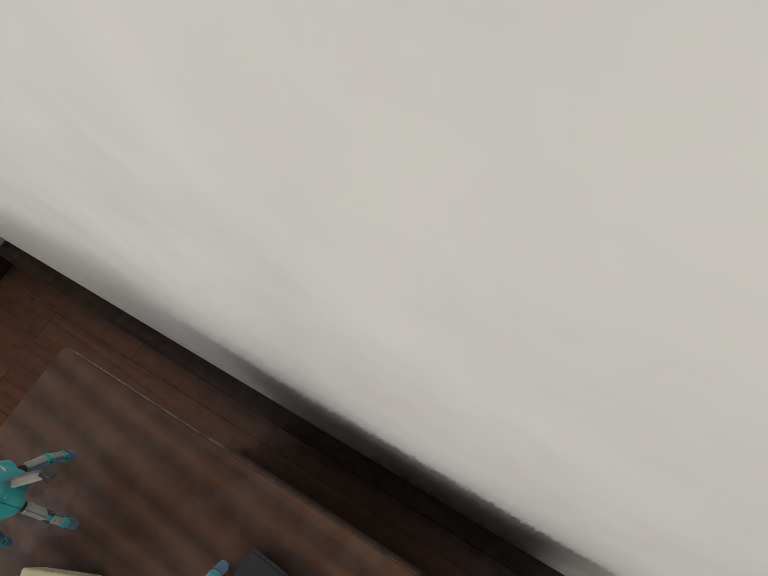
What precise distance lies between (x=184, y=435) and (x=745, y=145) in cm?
97.7

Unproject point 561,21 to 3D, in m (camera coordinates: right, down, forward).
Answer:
(0.036, -0.054, 0.120)

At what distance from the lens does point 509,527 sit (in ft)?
3.847

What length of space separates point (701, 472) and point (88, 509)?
3.059ft

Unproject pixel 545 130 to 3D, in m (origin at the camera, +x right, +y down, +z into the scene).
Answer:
(0.041, -0.040, 0.149)

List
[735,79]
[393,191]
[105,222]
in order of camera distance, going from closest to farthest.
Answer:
[735,79] → [393,191] → [105,222]

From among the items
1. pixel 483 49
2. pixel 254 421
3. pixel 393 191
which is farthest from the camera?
pixel 254 421

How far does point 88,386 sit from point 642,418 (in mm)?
986

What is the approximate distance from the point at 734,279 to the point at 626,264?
0.098ft

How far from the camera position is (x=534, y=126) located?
0.492ft

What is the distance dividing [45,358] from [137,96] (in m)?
2.089

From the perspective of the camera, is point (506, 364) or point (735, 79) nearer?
point (735, 79)

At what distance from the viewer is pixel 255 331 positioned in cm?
73.1

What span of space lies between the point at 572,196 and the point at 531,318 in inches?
3.75

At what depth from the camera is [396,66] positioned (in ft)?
0.521

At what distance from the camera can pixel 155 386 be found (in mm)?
1953

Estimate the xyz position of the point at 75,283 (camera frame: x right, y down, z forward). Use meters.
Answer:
(-1.073, -0.016, 2.052)

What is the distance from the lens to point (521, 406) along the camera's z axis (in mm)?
378

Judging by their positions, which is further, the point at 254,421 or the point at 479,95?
the point at 254,421

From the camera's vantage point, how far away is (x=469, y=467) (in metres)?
0.746

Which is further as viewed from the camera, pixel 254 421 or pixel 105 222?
pixel 254 421

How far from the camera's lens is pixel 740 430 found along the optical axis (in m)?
0.237

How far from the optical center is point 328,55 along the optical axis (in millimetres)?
171
